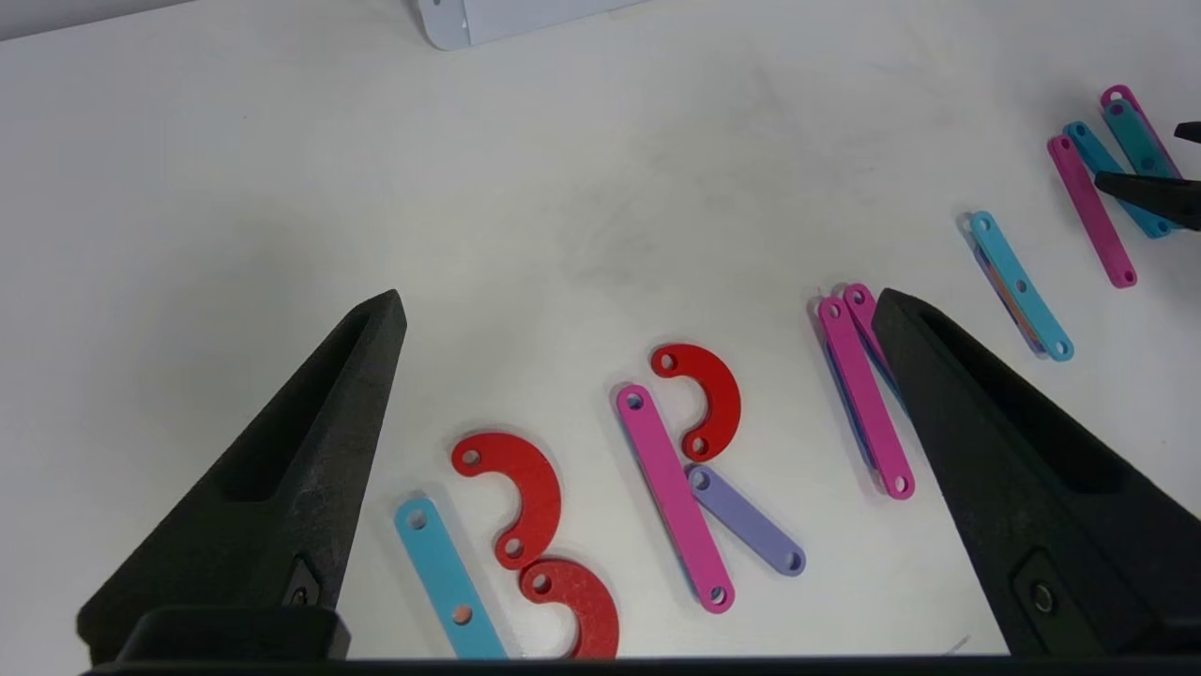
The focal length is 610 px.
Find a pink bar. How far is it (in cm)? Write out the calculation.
Location: (686, 524)
Opposite edges: (626, 386), (723, 611)
Span in the image = √((723 − 626)² + (611 − 386)²) = 245 px
Real span ≈ 13.2 cm
Depth = focal length × real span / span in the image = 610 × 13.2 / 245 = 32.9 cm
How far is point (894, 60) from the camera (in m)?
0.450
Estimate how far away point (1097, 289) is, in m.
0.451
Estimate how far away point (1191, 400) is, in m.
0.450
